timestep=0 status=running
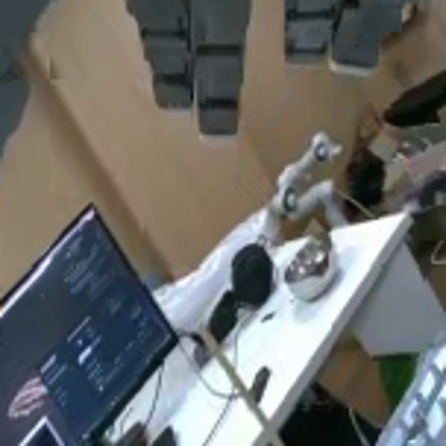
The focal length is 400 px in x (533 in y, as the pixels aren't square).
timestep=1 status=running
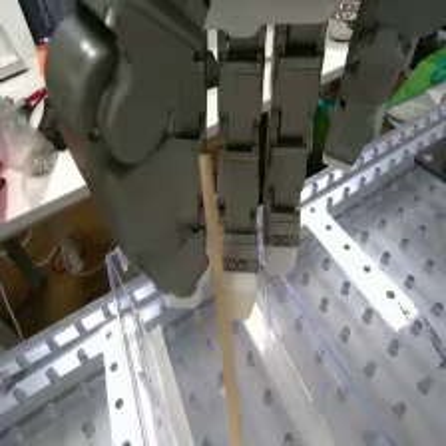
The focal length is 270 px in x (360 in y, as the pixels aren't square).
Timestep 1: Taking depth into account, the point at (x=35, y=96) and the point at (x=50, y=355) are 0.73 m apart.
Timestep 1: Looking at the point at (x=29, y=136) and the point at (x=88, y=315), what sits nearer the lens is the point at (x=88, y=315).
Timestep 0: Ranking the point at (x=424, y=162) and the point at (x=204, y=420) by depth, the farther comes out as the point at (x=424, y=162).
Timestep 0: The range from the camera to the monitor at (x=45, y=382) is 0.88 m.
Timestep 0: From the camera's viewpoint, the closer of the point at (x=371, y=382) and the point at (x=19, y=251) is the point at (x=371, y=382).
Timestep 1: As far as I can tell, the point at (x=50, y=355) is 0.25 m from the camera.
